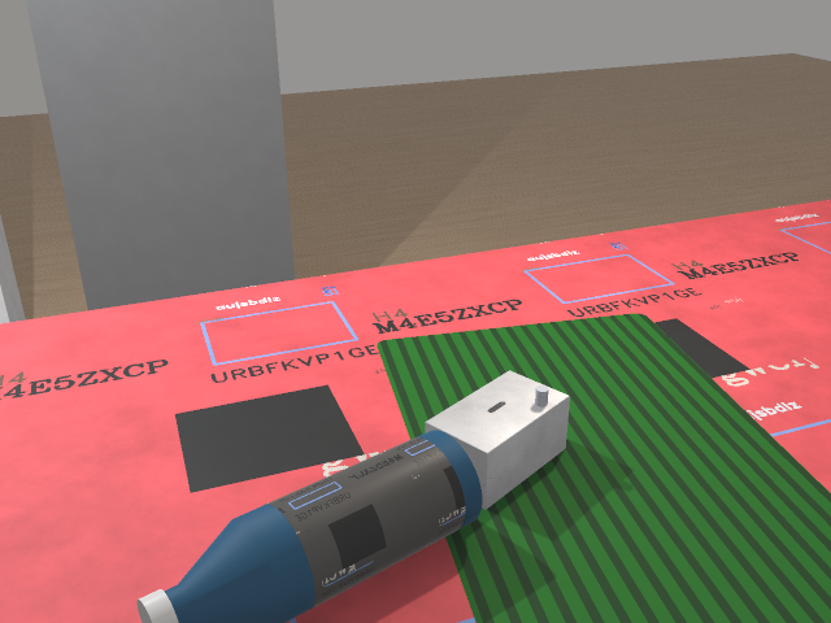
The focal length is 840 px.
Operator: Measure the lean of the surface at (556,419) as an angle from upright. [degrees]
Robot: approx. 0°
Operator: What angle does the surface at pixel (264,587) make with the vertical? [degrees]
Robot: approx. 23°
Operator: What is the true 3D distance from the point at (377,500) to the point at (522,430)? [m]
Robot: approx. 0.14 m
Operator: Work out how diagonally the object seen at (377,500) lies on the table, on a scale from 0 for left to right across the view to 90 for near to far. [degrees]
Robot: approx. 37°
